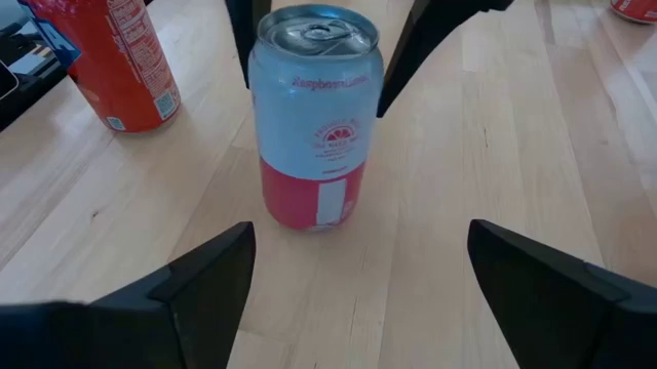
> How far back from the lens is the can? Report lengths in cm. No need to be exact. Leave out the unit.
14
> In the robot's wrist image, does the tool tip move up or down to aim at the can?
up
> Would the gripper have to move left or right to meet the can?
left
